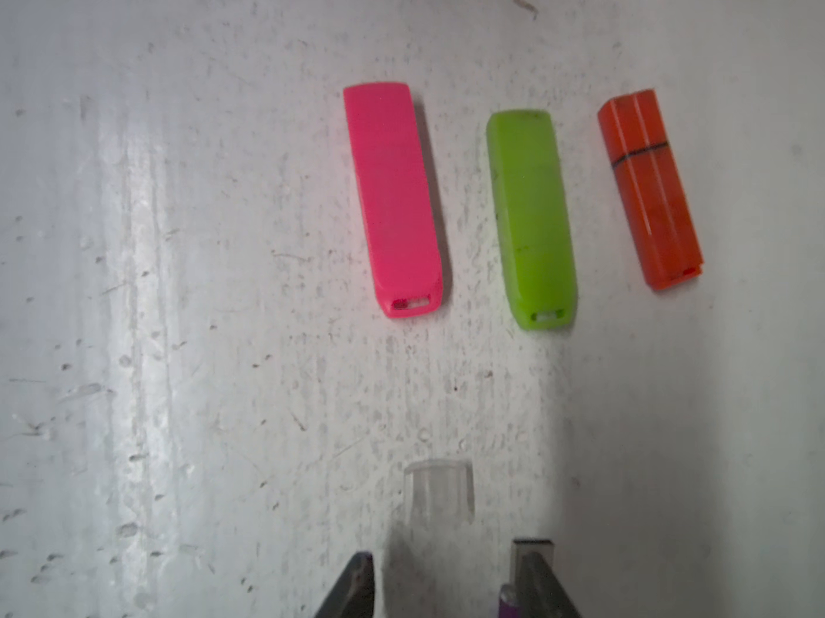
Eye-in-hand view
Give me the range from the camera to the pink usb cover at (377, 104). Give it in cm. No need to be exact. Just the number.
10

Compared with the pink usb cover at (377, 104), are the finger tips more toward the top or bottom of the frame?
bottom

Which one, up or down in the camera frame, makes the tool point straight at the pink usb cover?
up

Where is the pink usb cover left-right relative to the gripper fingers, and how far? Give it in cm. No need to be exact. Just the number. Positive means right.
-2

